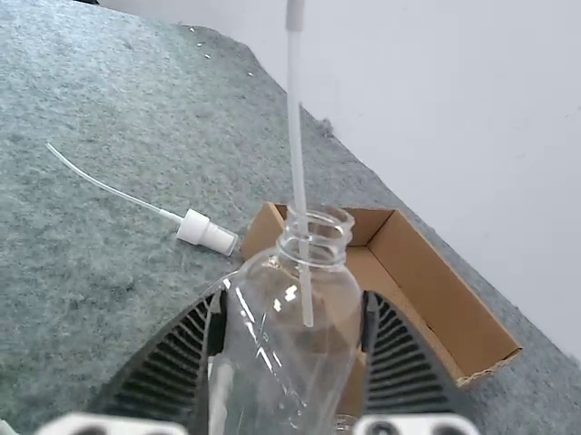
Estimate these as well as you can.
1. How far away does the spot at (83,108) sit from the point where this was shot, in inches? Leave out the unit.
14.6
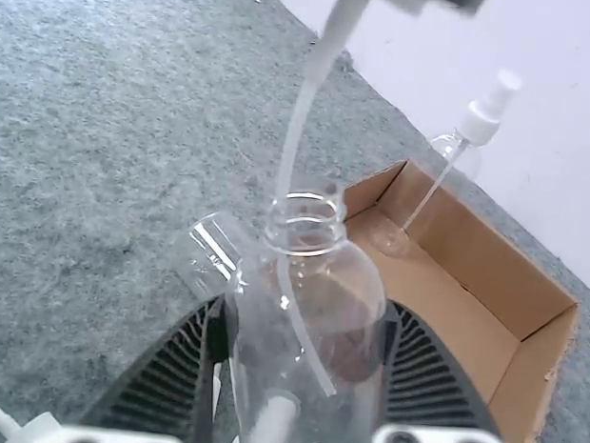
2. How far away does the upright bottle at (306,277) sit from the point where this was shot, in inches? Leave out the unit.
4.4
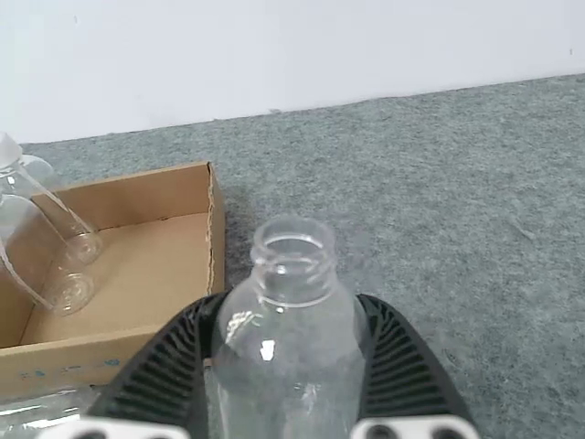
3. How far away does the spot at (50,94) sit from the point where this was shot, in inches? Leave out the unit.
19.9
